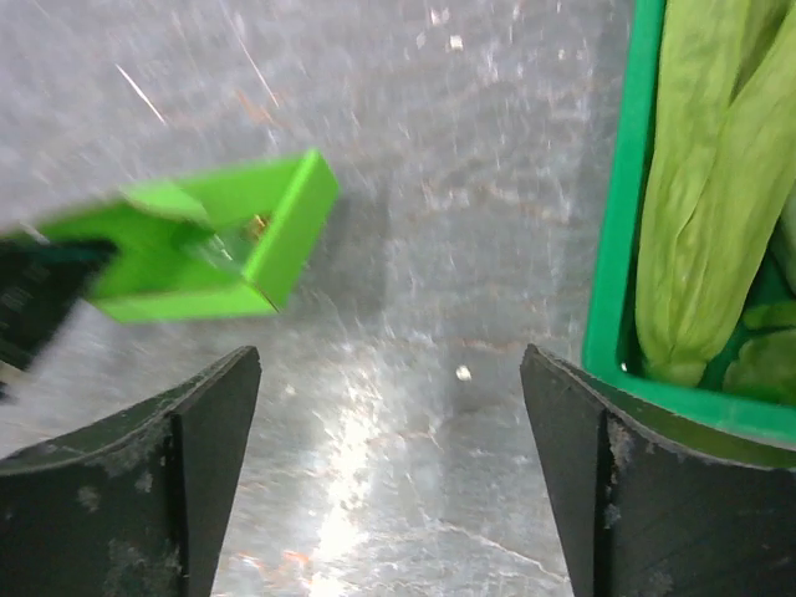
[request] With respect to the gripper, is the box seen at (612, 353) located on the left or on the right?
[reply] Right.
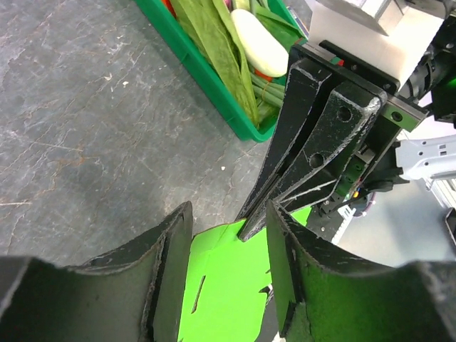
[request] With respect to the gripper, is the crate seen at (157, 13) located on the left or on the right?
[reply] Left.
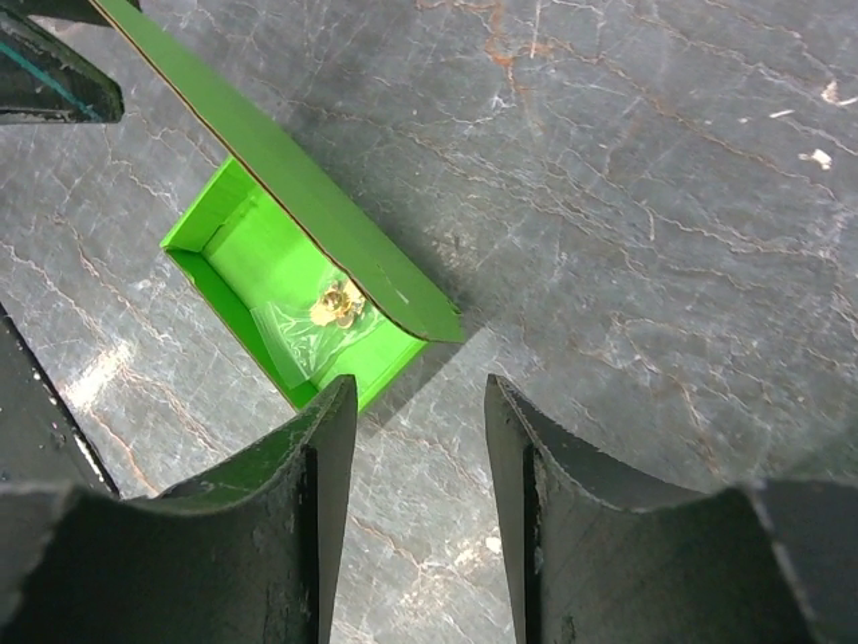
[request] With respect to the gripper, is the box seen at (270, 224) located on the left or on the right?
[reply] Left.
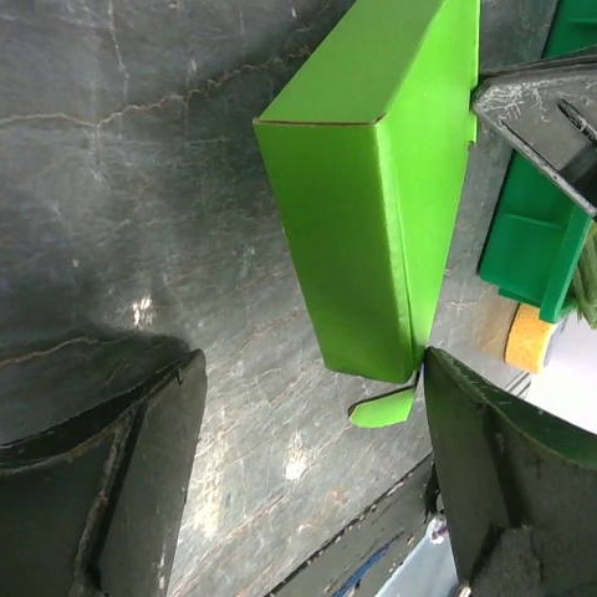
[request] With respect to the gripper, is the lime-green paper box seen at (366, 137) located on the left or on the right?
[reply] Right.
